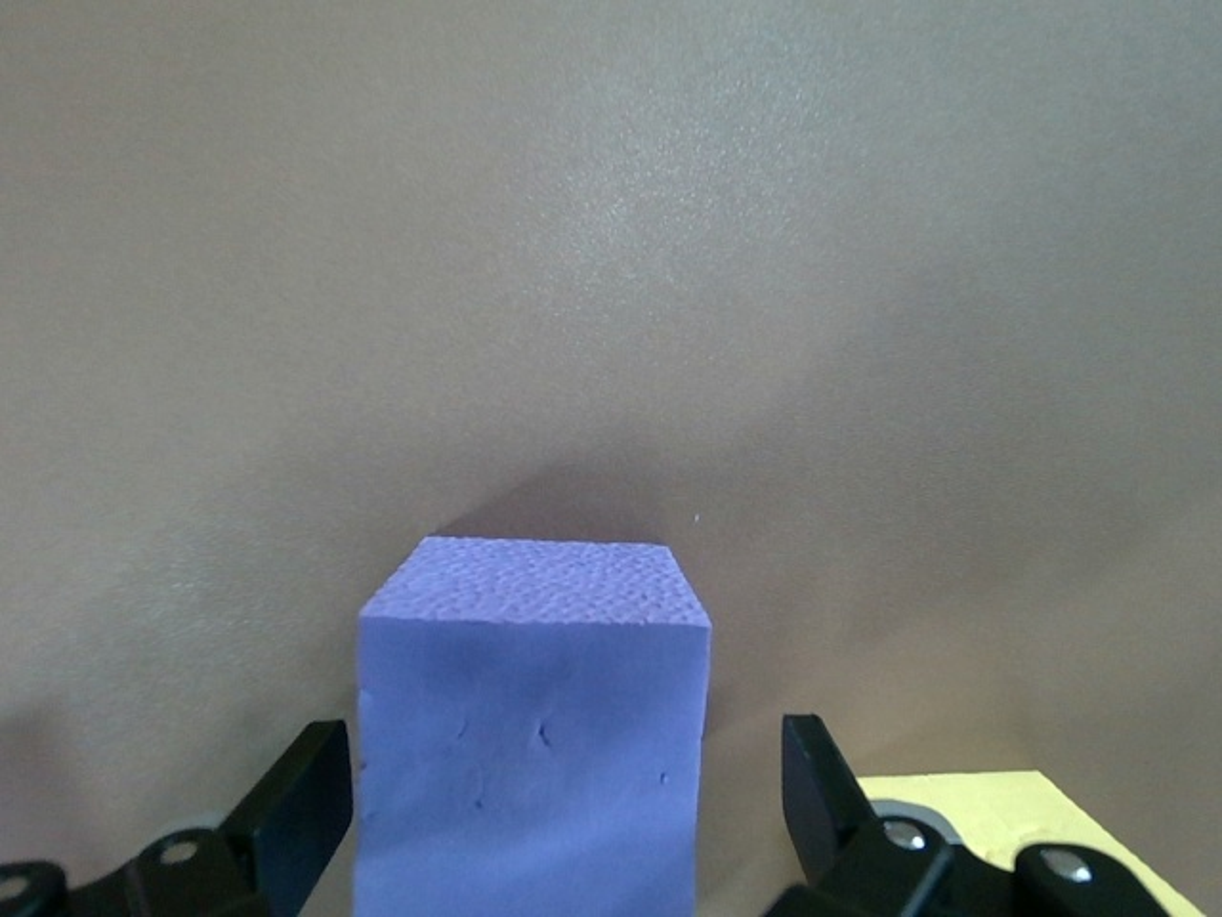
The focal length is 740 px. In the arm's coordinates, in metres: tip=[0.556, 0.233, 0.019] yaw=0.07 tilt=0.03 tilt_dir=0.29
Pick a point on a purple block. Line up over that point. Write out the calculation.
Purple block: at (537, 669)
Going straight down, the gripper lands at: (566, 730)
Offset right in the image ≈ -0.004 m
Offset up in the image ≈ 0.027 m
Image right, in the arm's axes = (cos(yaw), sin(yaw)) = (cos(0.07), sin(0.07)) = (0.998, 0.070)
Image up, in the arm's axes = (-sin(yaw), cos(yaw)) = (-0.070, 0.998)
Move = offset right × image right + offset up × image up = -0.004 × (0.998, 0.070) + 0.027 × (-0.070, 0.998) = (-0.006, 0.027) m
Goal = tip + move = (0.556, 0.233) + (-0.006, 0.027) = (0.550, 0.260) m
Distance to move = √((-0.006)² + 0.027²) = 0.028 m
Already lined up (within 0.02 m)? 0.028 ≥ 0.02, so no
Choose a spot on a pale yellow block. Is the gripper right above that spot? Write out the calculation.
Pale yellow block: at (1007, 810)
Going straight down, the gripper lands at: (566, 730)
Offset right in the image ≈ 0.108 m
Offset up in the image ≈ -0.030 m
Image right, in the arm's axes = (cos(yaw), sin(yaw)) = (cos(0.07), sin(0.07)) = (0.998, 0.070)
Image up, in the arm's axes = (-sin(yaw), cos(yaw)) = (-0.070, 0.998)
Move = offset right × image right + offset up × image up = 0.108 × (0.998, 0.070) + (-0.030) × (-0.070, 0.998) = (0.110, -0.022) m
Goal = tip + move = (0.556, 0.233) + (0.110, -0.022) = (0.666, 0.211) m
Distance to move = √(0.110² + (-0.022)²) = 0.112 m
Lined up (within 0.02 m)? 0.112 ≥ 0.02, so no
